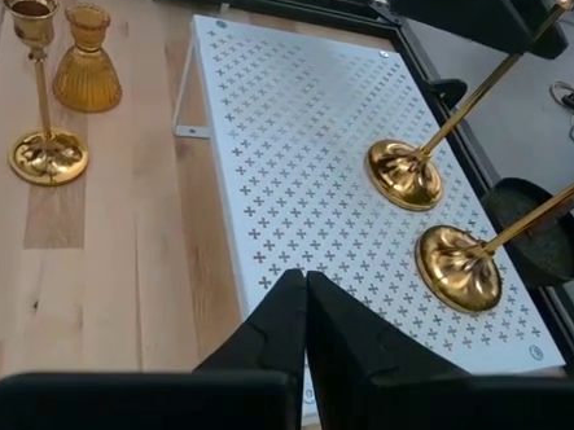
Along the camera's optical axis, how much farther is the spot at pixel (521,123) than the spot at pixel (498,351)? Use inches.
100.6
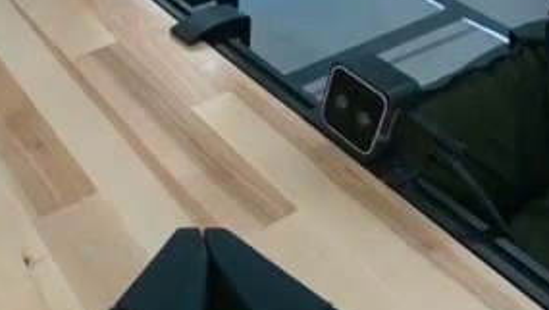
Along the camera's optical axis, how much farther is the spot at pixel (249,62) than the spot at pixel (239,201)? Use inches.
4.4
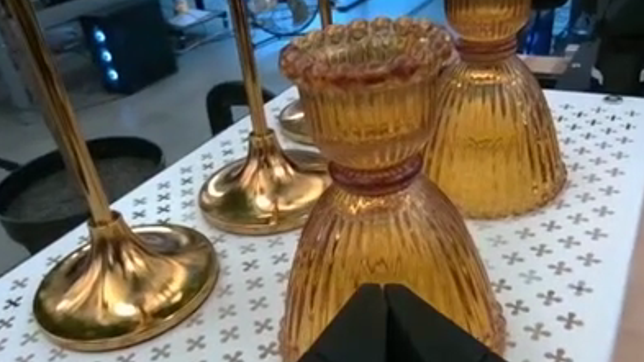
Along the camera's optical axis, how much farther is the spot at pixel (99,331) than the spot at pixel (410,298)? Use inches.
3.4
